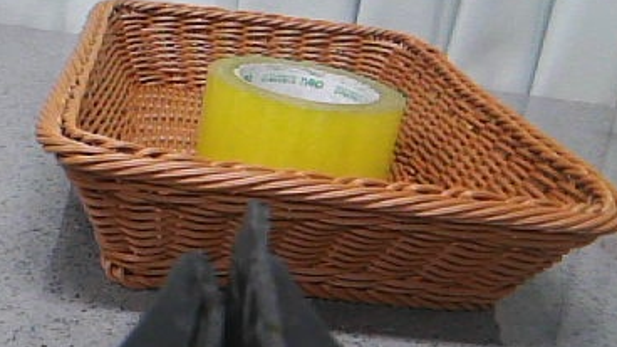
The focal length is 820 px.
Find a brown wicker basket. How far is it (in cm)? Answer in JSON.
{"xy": [487, 201], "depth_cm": 30.7}
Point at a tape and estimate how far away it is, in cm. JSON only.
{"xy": [274, 113], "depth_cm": 40.9}
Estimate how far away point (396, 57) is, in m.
0.610
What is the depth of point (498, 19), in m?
0.807
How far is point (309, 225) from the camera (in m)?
0.312
